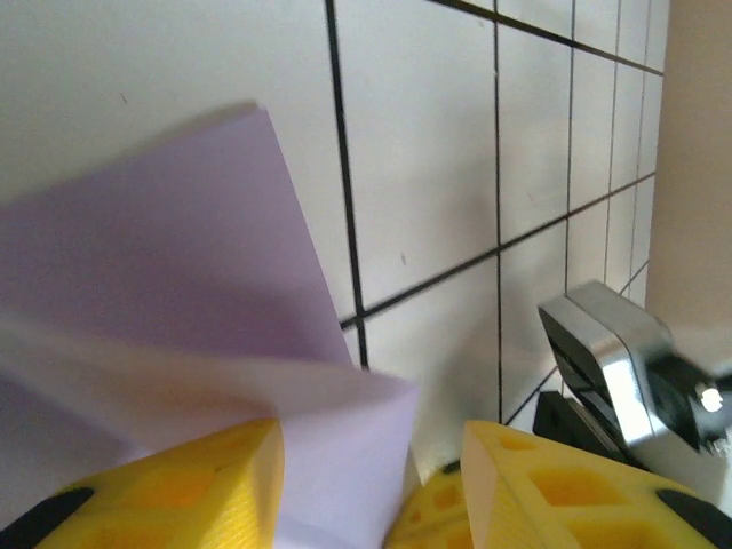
> Which is more close to camera, the spot at (254, 129) or the spot at (85, 318)?
Pretty sure it's the spot at (85, 318).
> Which has the larger depth value, the spot at (50, 311) or the spot at (480, 221)?
The farther one is the spot at (480, 221).
> does the camera sit more than 10 cm from the spot at (18, 270)
(Y/N)
N
> Which is nearer in depth, the spot at (630, 44) or the spot at (188, 403)?
That's the spot at (188, 403).
